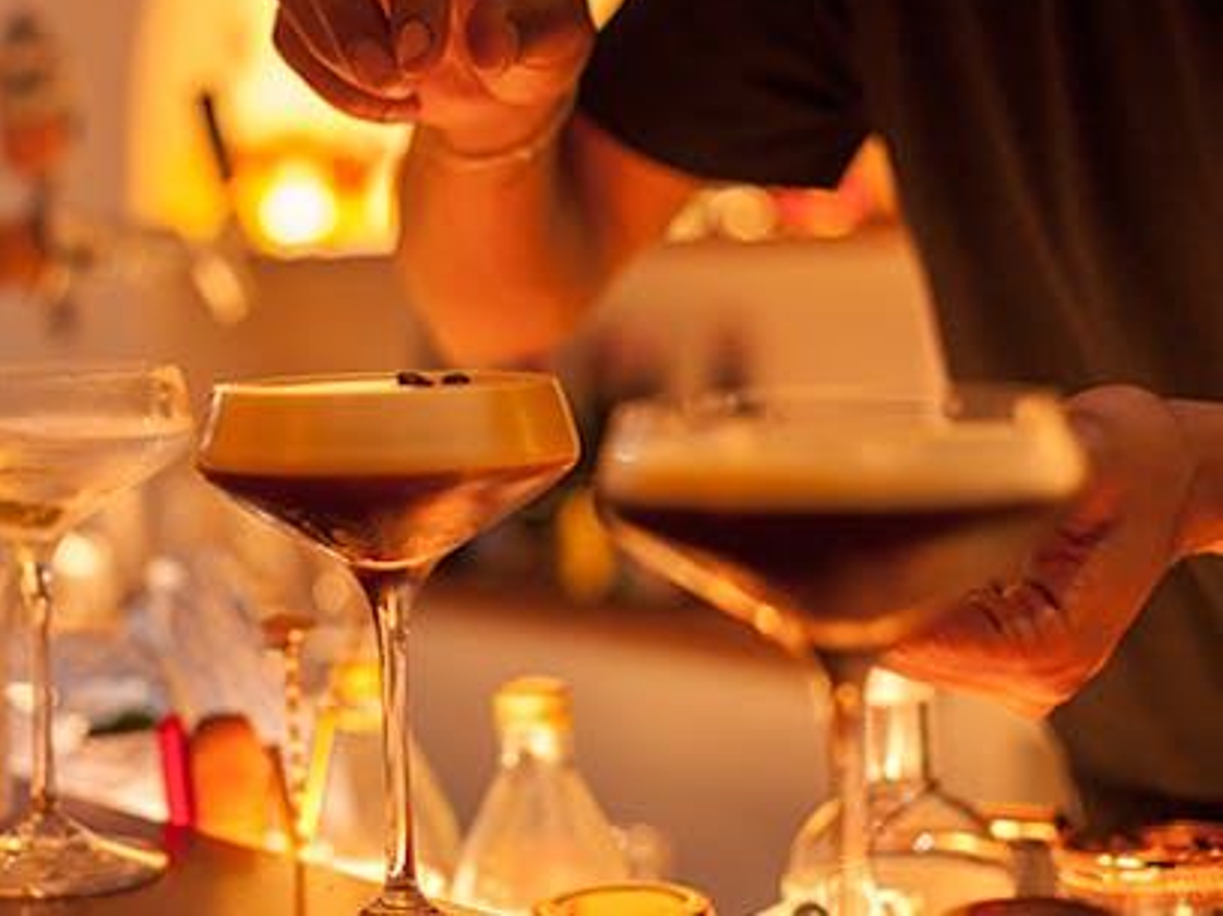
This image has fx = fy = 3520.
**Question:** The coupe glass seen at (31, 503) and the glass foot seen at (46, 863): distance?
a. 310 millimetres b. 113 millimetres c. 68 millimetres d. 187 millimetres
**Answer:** b. 113 millimetres

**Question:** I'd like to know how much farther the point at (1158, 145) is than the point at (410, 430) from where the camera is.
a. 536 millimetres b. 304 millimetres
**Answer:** b. 304 millimetres

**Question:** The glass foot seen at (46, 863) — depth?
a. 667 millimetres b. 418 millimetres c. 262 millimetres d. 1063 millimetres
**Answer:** d. 1063 millimetres

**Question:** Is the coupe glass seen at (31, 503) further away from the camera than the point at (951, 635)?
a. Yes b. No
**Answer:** a. Yes

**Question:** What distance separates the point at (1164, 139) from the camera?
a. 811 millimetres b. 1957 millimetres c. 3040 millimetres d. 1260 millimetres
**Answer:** d. 1260 millimetres

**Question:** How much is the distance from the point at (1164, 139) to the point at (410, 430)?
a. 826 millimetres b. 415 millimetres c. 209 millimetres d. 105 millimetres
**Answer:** b. 415 millimetres

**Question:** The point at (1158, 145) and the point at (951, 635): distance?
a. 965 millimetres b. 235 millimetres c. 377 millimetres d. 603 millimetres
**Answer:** c. 377 millimetres

